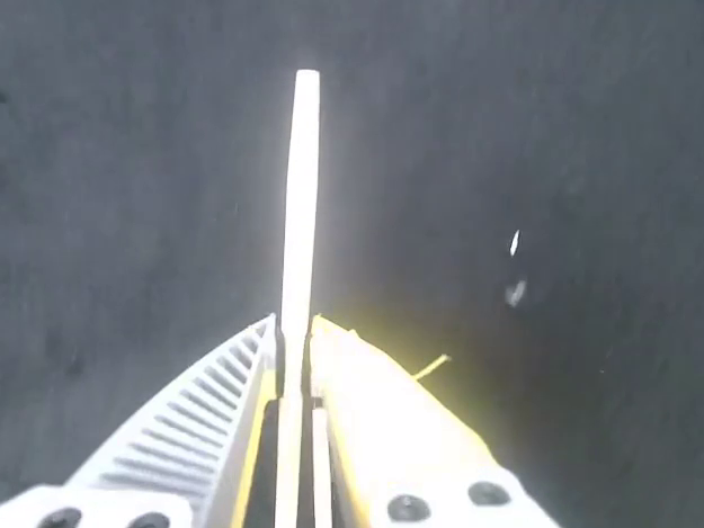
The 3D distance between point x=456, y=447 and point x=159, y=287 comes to 12 centimeters.
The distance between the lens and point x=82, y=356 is 16 centimeters.
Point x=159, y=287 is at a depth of 17 centimeters.
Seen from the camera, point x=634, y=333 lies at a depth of 19 centimeters.
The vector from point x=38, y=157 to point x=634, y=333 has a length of 22 centimeters.
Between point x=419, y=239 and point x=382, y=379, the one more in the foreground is point x=382, y=379.
